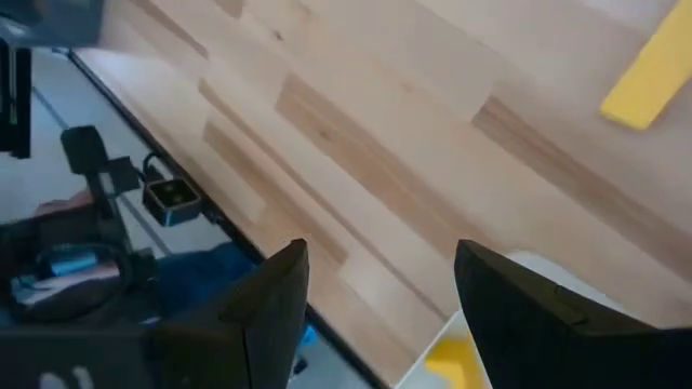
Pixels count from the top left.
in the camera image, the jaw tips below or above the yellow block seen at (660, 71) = below
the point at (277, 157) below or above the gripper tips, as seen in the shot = above
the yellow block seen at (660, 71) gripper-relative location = 142 mm to the right, 54 mm up and 86 mm forward
